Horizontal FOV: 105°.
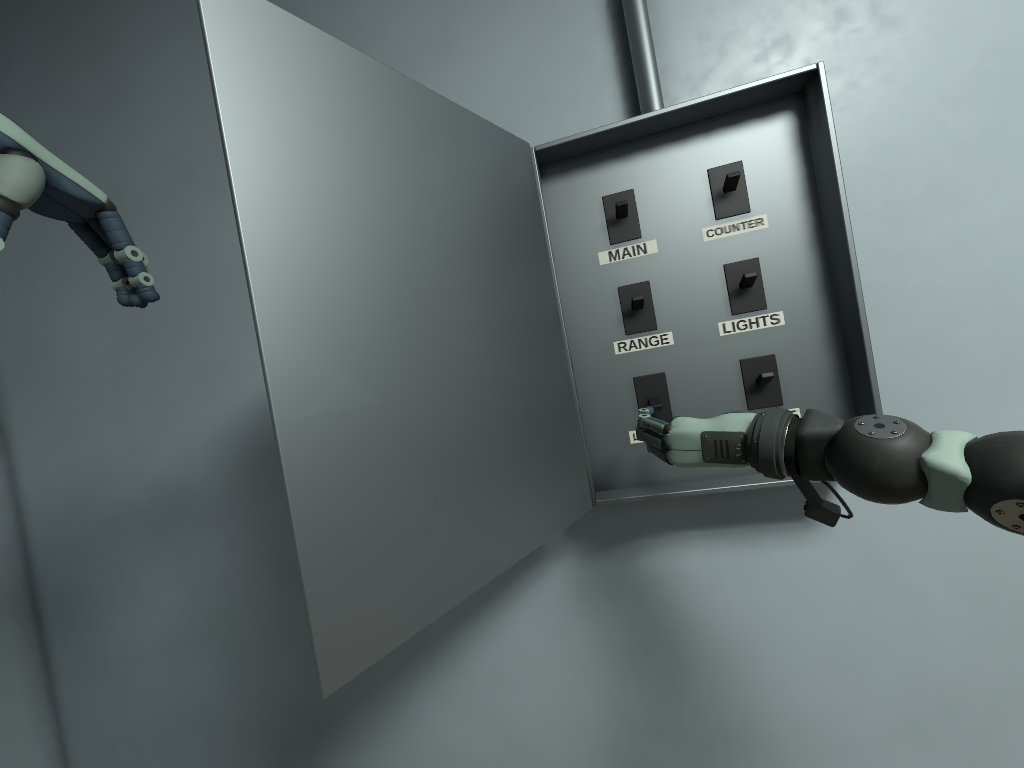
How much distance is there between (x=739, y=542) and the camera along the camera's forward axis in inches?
23.13

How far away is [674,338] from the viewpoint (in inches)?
21.52

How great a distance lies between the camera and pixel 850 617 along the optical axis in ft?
1.84

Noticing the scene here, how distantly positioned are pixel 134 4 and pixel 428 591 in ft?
3.97

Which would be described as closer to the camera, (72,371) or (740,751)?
(740,751)

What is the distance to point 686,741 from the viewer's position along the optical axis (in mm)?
615

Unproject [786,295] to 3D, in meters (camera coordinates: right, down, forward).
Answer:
(0.362, -0.117, 0.517)

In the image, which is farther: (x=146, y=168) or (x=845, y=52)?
(x=146, y=168)

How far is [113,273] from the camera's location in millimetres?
348

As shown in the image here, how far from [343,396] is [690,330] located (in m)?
0.46

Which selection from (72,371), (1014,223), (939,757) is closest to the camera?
(1014,223)

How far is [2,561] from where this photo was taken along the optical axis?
851 millimetres

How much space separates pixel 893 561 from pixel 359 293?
76.7 centimetres

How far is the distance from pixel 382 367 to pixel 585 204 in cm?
40.3

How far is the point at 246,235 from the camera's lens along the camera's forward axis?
0.26m

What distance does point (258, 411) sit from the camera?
0.75 m

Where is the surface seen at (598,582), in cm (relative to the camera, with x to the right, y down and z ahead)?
(13.9, 32.0, 63.2)

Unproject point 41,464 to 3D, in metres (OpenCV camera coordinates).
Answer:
(-1.037, 0.177, 0.864)

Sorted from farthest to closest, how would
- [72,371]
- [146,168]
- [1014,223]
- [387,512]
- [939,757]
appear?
[72,371], [146,168], [939,757], [1014,223], [387,512]

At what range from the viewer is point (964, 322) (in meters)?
0.52

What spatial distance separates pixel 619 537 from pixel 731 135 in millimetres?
596

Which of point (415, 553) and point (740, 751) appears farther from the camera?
point (740, 751)

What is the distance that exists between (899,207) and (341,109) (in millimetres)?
696
